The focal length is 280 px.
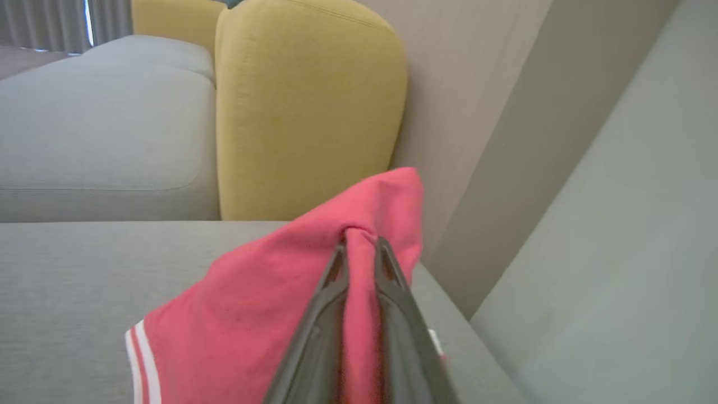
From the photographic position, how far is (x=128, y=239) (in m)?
0.31

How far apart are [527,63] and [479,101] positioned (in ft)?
0.23

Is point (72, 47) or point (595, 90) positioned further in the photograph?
point (72, 47)

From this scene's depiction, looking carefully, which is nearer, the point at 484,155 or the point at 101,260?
the point at 101,260

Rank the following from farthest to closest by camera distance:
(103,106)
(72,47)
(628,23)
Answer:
1. (72,47)
2. (103,106)
3. (628,23)

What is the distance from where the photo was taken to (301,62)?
1.258ft

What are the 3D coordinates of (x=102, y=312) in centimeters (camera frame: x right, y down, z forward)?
(-21.3, 7.3, 22.2)

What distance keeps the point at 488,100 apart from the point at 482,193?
12.7 centimetres

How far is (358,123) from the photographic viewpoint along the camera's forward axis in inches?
17.96

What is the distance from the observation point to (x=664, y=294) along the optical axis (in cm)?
31.1

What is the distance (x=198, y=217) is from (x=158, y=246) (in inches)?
8.86

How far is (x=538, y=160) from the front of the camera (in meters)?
0.40

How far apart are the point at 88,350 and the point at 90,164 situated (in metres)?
0.40

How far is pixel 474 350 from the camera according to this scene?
305mm

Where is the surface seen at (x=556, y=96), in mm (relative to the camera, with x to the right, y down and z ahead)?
(250, -162, 343)

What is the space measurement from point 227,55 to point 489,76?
1.216 feet

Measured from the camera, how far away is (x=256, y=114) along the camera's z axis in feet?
1.32

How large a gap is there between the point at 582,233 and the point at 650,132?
154 millimetres

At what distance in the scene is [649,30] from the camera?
1.044 ft

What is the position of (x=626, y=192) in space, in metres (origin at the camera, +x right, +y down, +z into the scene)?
(0.354, -0.042, 0.355)

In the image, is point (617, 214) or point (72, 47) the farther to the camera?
point (72, 47)

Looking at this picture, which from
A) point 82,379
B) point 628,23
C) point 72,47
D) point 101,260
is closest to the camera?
point 82,379

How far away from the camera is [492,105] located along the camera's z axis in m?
0.35
